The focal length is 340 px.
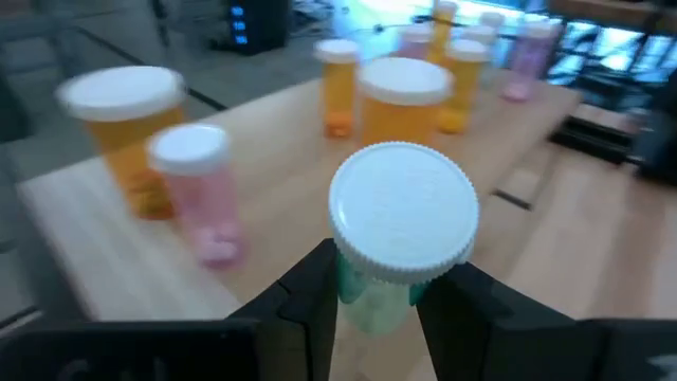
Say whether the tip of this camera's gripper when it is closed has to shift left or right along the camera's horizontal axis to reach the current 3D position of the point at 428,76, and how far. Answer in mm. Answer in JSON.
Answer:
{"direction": "right", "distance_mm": 32}

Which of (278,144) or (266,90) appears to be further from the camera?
(266,90)

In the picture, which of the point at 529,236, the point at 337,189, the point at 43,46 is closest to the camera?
the point at 337,189

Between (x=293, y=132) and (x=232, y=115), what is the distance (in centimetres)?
5.6

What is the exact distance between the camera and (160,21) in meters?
3.202

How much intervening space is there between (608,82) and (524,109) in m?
2.553

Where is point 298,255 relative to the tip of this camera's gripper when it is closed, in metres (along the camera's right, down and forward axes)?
(-0.031, 0.010, 0.053)

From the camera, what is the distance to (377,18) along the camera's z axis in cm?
401.7

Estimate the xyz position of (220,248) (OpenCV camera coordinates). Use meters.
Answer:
(-0.055, 0.024, 0.155)

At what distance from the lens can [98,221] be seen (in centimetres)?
17.3

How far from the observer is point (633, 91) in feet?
6.905

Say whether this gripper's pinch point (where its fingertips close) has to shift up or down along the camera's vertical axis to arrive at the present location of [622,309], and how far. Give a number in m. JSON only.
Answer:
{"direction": "down", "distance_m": 0.087}

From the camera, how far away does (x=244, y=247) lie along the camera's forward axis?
164 mm

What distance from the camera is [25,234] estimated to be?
0.565ft

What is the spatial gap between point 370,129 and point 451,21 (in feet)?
0.707

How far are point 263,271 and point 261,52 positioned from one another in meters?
3.427

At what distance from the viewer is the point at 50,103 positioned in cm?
233.8

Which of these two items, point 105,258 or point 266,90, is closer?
point 105,258

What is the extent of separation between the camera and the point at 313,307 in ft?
0.209

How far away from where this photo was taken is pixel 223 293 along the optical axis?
0.474ft

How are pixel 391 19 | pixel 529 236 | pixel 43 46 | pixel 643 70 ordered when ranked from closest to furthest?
pixel 529 236
pixel 643 70
pixel 43 46
pixel 391 19

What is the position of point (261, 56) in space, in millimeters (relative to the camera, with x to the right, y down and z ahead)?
(-736, -1262, 3134)

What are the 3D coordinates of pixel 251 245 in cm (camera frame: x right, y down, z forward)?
(-4.4, 2.5, 16.6)

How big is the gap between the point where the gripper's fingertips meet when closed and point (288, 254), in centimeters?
6.4

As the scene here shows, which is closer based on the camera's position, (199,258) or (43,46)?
(199,258)

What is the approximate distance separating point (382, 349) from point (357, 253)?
240 mm

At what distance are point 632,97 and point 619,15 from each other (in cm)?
101.0
